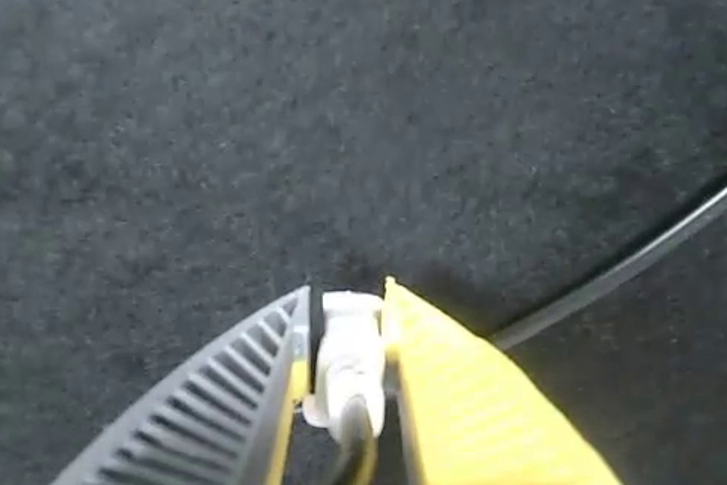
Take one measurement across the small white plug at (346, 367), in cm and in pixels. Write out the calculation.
Physical span ≈ 1.1 cm
Edges: (315, 367), (383, 369)
Span in pixels = √((383 − 315)² + (369 − 367)²) = 68 px
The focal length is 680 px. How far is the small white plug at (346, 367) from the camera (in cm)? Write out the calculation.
Depth = focal length × physical span ÷ span in pixels = 680 × 1.1 ÷ 68 = 11.0 cm
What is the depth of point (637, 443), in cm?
14.6
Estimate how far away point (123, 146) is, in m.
0.127
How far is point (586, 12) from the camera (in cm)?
12.0
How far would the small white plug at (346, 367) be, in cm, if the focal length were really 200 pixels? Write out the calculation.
Depth = focal length × physical span ÷ span in pixels = 200 × 1.1 ÷ 68 = 3.2 cm
